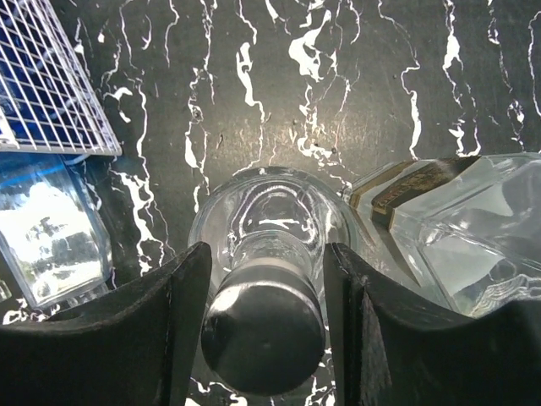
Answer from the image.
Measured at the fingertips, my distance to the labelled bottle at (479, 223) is 8 cm.
